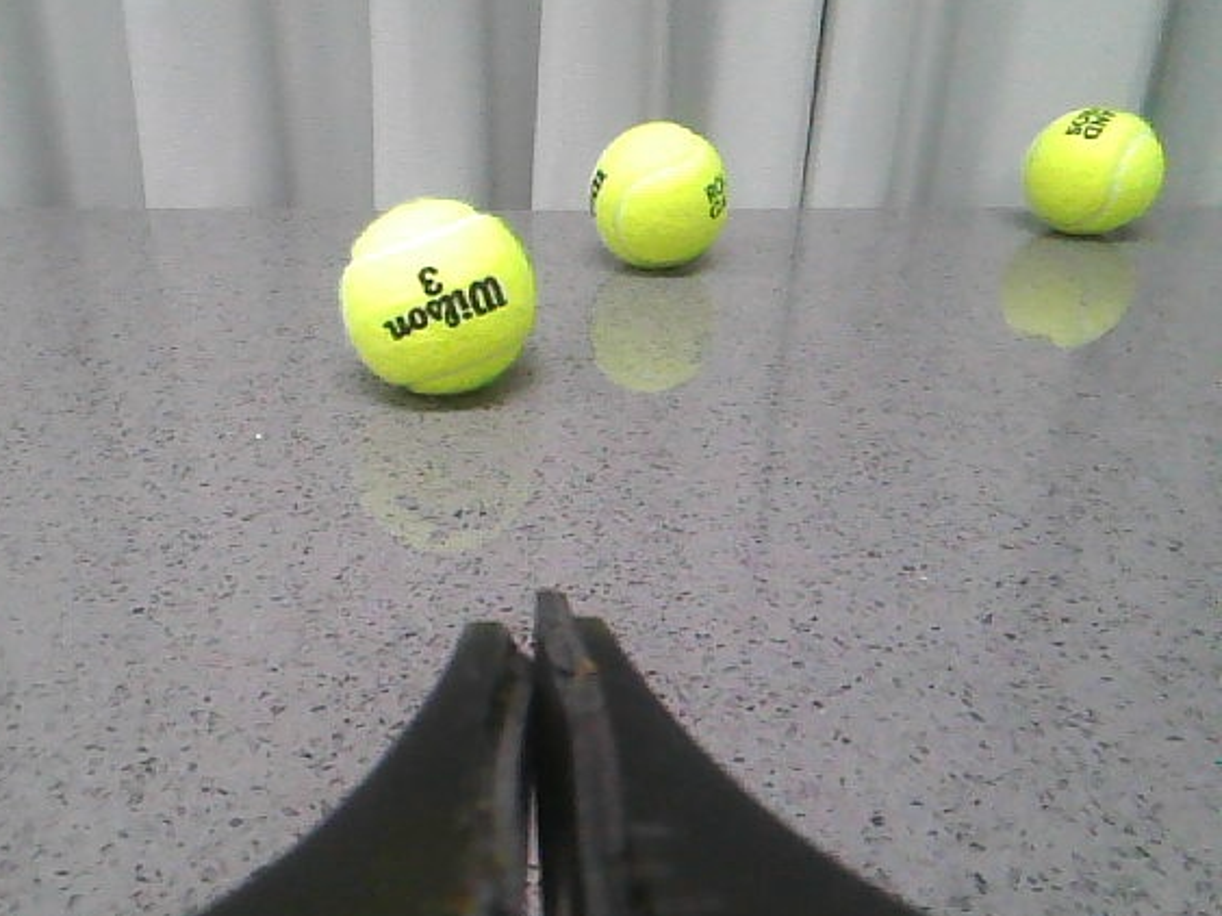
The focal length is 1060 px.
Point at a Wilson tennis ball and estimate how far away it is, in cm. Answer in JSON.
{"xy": [1095, 166], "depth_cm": 55.8}
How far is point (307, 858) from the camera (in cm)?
7.2
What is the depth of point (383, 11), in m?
0.600
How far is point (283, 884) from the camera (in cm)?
6.8
